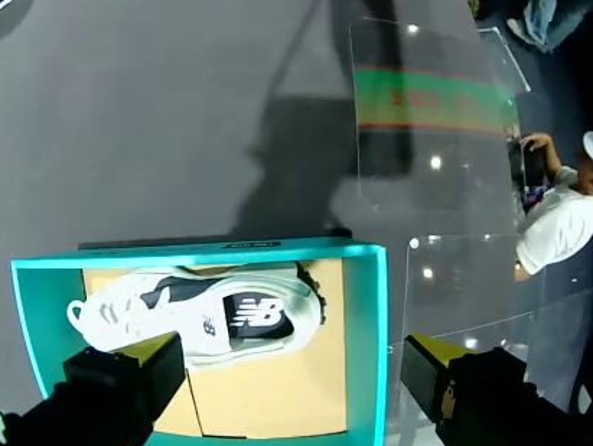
[INFO] the point at (538,370) distance to camera (centimeters): 126.4
[INFO] the point at (67,108) z distance from camera (centimeters): 34.9
[INFO] depth of the point at (334,224) (centimeters): 37.3
[INFO] the point at (254,344) depth from viewpoint (centimeters): 28.3
[INFO] the point at (443,88)/the point at (52,259) farther from lens: point at (443,88)
[INFO] d(the point at (52,259), the point at (443,88)) (centimeters): 53.1
